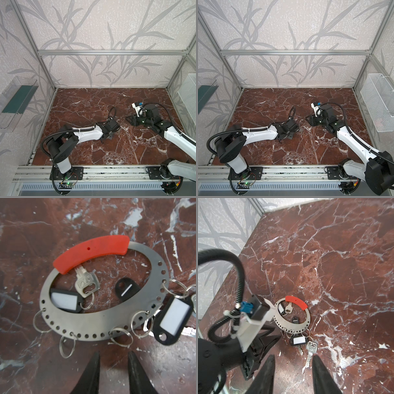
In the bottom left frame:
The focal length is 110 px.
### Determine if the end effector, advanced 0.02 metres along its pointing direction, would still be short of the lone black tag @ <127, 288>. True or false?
true

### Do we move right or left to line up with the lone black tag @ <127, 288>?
right

